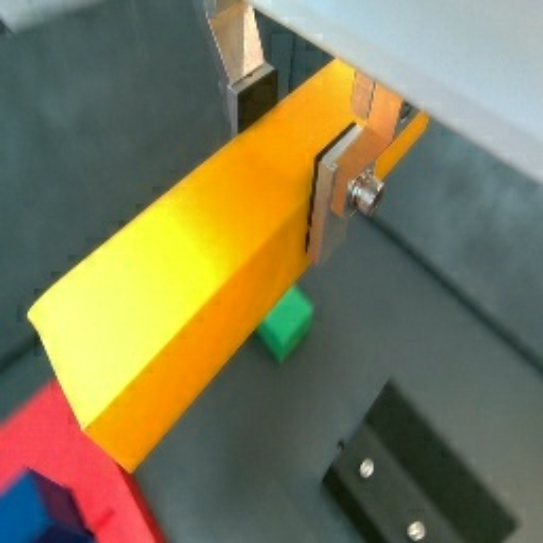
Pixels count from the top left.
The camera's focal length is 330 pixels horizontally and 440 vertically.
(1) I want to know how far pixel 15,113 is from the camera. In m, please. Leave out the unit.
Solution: 0.324
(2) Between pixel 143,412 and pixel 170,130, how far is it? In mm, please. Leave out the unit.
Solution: 351
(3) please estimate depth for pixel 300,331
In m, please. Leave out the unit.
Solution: 0.341
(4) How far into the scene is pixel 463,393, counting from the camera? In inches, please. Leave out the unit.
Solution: 13.2
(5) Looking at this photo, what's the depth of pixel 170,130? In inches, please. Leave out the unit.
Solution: 16.0
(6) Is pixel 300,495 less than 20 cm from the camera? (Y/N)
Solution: N
